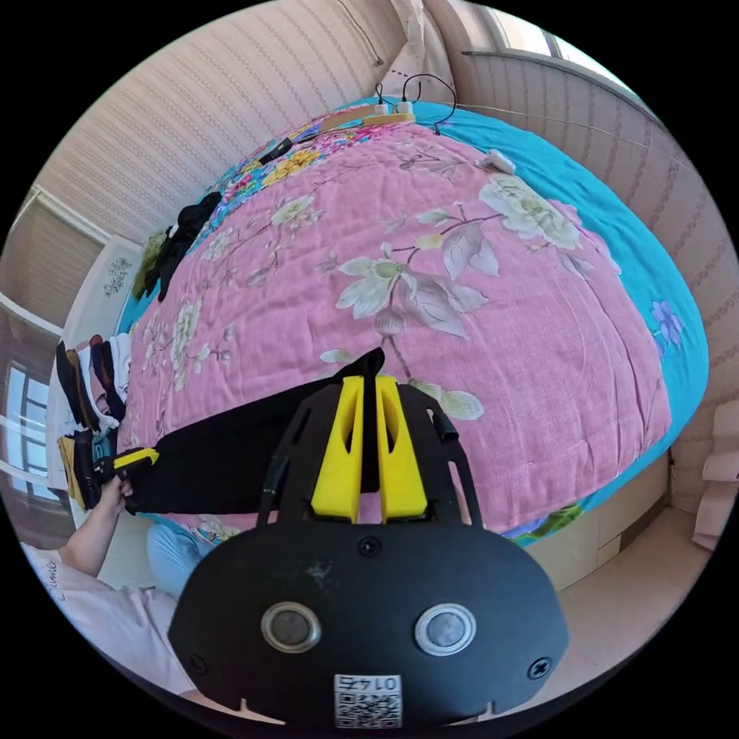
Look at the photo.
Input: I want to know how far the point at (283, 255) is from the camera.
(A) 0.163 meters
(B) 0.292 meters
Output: (B)
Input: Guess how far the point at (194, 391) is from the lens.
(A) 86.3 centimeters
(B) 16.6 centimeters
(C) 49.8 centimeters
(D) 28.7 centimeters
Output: (D)
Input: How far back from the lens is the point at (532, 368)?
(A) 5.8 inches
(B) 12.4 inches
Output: (A)
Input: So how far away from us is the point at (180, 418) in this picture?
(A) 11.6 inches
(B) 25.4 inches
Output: (A)
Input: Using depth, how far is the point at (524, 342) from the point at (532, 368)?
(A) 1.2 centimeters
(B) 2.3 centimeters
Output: (B)
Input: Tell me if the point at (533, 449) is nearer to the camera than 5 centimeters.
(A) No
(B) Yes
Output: (A)
